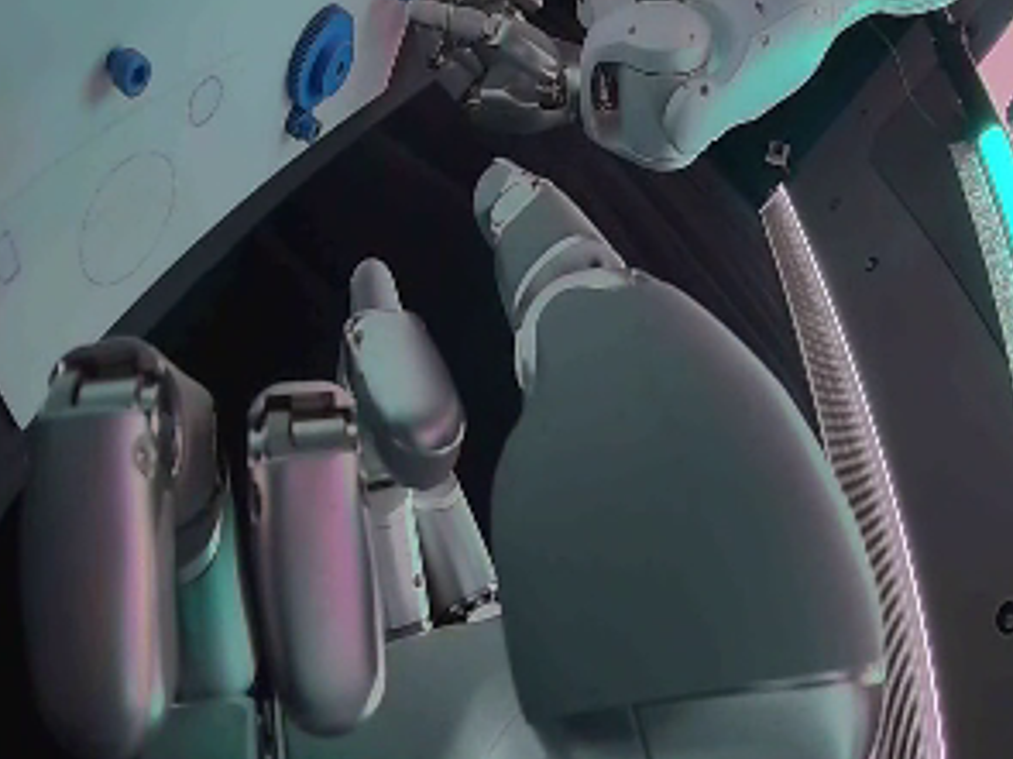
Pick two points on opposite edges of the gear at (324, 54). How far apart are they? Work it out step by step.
True span ~ 7.4 cm
Edge pixels: (288, 129), (346, 12)
Span in pixels = sqrt((346 - 288)**2 + (129 - 12)**2) = 131 px
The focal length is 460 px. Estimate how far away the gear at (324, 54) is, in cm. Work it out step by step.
Distance = focal length * true span / span in pixels = 460 * 7.4 / 131 = 26.0 cm
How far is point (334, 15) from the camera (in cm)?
25.0
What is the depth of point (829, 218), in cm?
203.1
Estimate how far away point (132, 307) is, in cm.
21.8
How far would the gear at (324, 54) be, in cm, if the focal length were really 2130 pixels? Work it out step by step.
Distance = focal length * true span / span in pixels = 2130 * 7.4 / 131 = 120.3 cm
